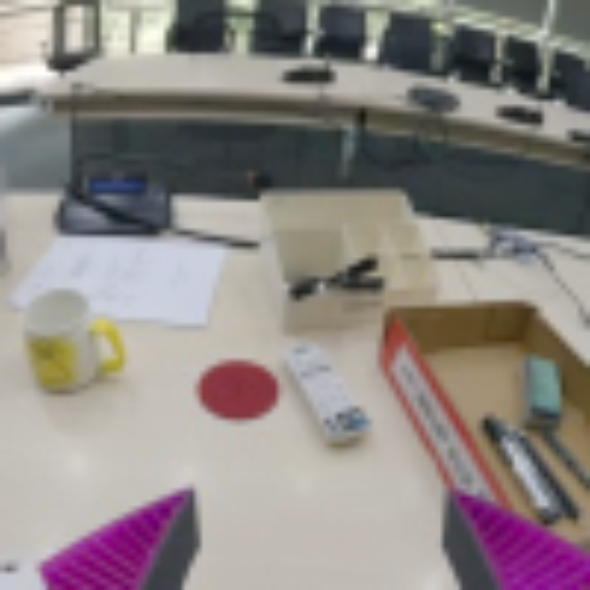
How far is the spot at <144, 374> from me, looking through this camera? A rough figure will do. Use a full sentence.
The depth of the spot at <144, 374> is 57 cm.

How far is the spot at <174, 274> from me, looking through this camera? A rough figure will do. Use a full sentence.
The depth of the spot at <174, 274> is 74 cm.

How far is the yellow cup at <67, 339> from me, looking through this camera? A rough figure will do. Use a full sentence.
The depth of the yellow cup at <67, 339> is 50 cm.

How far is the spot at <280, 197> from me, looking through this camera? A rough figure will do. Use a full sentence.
The depth of the spot at <280, 197> is 73 cm.

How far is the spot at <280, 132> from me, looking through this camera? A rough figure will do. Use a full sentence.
The depth of the spot at <280, 132> is 214 cm.

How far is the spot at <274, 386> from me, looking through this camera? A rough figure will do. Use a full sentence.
The depth of the spot at <274, 386> is 58 cm.

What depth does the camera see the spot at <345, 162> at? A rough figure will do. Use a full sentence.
Relative to the camera, the spot at <345, 162> sits at a depth of 230 cm.

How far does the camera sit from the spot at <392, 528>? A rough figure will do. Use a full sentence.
The camera sees the spot at <392, 528> at a depth of 44 cm.

